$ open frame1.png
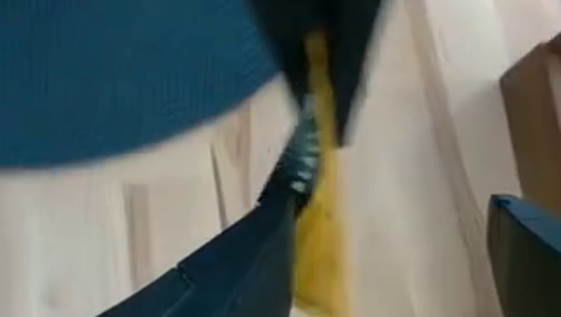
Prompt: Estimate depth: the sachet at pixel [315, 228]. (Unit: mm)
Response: 116 millimetres

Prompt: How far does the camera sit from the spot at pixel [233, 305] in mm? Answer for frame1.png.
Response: 67 millimetres

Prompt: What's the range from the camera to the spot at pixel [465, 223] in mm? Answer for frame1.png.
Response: 289 millimetres

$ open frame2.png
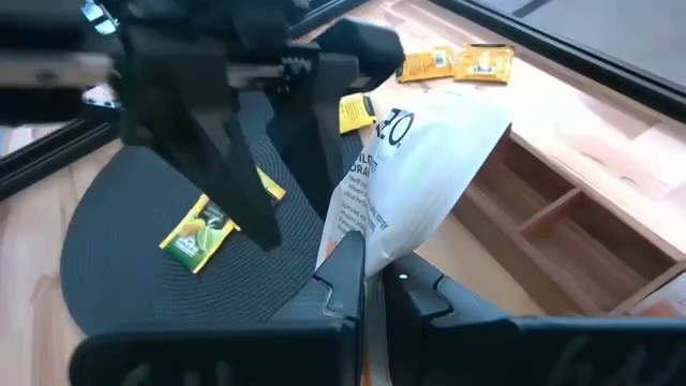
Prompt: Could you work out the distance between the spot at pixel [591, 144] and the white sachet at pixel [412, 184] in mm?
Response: 348 millimetres

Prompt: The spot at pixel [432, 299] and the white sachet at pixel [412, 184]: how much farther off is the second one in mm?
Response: 27 millimetres

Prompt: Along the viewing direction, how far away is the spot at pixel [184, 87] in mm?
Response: 120 millimetres

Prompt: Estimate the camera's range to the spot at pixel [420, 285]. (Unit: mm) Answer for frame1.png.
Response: 280 millimetres

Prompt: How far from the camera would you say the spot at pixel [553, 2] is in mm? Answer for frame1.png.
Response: 326 millimetres

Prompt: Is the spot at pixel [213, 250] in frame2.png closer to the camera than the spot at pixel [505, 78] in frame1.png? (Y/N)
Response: N

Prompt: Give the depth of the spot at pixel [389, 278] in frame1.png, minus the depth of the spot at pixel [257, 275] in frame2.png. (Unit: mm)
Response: -62 millimetres

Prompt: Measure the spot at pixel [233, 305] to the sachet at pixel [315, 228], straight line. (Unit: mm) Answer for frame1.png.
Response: 50 millimetres

